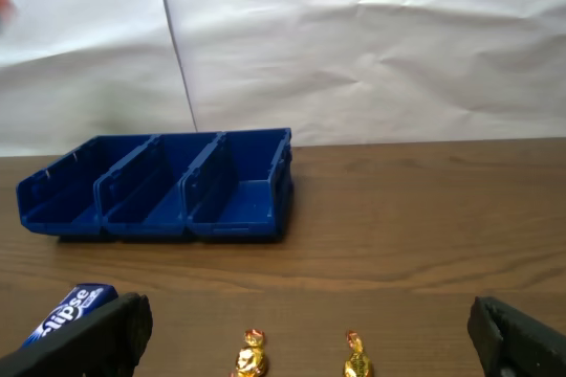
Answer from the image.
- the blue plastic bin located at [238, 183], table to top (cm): 8.3
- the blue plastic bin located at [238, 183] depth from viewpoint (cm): 49.0
